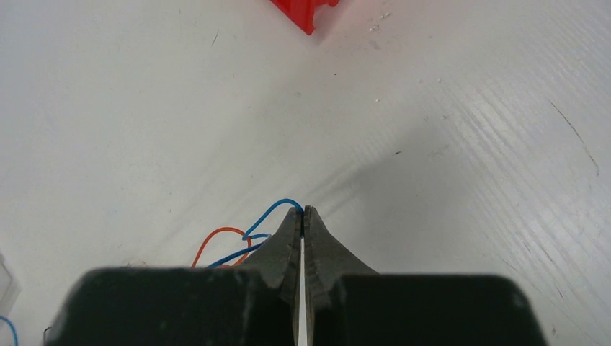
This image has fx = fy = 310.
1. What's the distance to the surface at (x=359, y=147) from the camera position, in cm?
~22.5 centimeters
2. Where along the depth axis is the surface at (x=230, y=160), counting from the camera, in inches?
~10.5 inches
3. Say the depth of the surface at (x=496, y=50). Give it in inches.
~7.4 inches
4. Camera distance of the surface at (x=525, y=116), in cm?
~18.6 centimeters
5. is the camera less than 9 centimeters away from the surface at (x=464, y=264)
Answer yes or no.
No
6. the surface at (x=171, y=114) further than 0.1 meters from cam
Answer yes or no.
Yes
